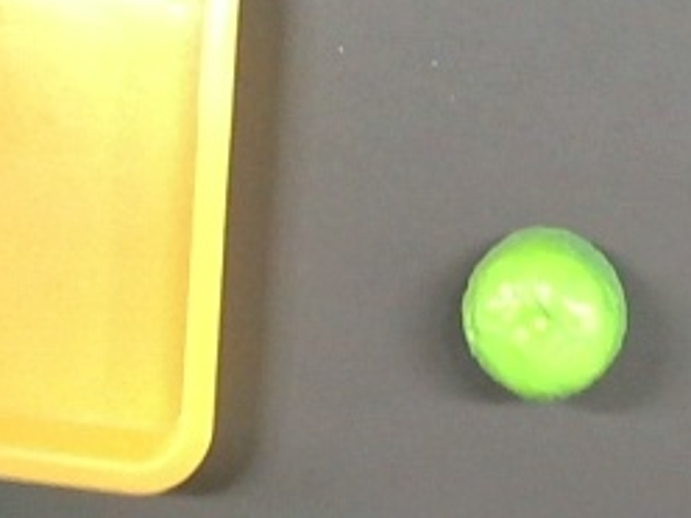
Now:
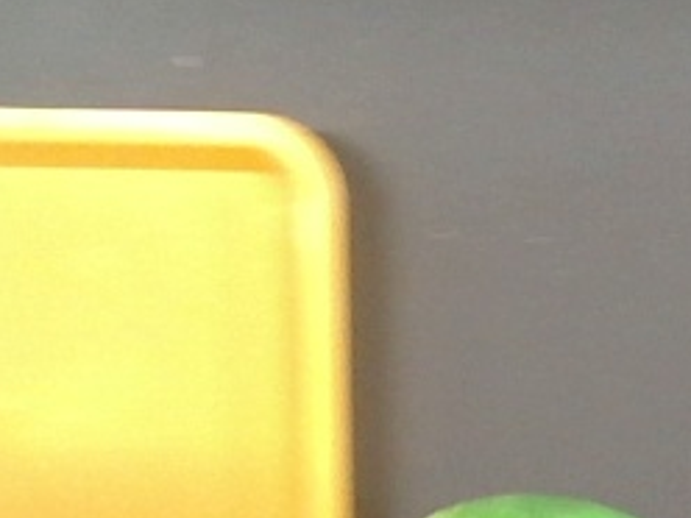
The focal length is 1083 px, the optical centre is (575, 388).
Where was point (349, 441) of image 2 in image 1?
[237, 246]
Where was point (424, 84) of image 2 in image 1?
out of view
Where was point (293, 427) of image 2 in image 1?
[183, 227]
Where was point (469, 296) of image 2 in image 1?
[365, 113]
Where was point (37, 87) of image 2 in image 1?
out of view
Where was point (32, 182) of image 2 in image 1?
out of view
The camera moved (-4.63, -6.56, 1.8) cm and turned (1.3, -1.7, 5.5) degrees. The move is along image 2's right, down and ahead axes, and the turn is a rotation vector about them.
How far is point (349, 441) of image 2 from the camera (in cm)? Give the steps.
Match in image 1: (237, 246)
Lens distortion: small
With the camera's turn undone = (237, 246) rotated by (-1.3, 1.7, -5.5) degrees = (262, 303)
Parallax in y = 303 − 441 = -138 px
Pixels from centre = 303 − 388 = -85 px
Depth = (focal length × move down − pixels from centre × move ahead) / parallax = (1083 × (-6.56) − (-85) × 1.8) / (-138) = (-7104.48 − (-153)) / (-138) = -6951.48 / (-138) = 50.4 cm
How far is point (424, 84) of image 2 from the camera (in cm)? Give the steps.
Match in image 1: out of view, so can't triangulate
Depth ≈ 47.1 cm
